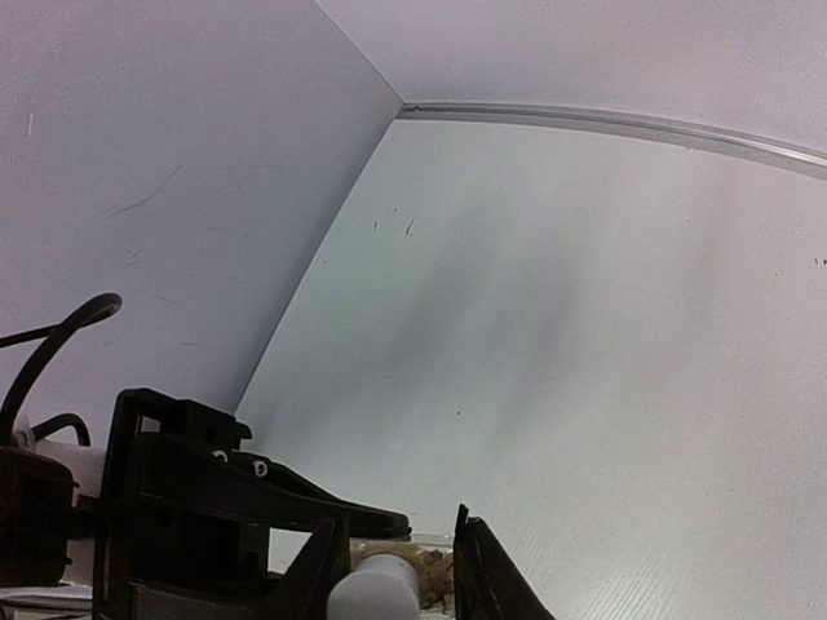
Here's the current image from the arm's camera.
Query: distance from fingertips to the white cap near (374, 588) (centimeters)? Reply in plain English.
Result: The separation between the fingertips and the white cap near (374, 588) measures 2.7 cm.
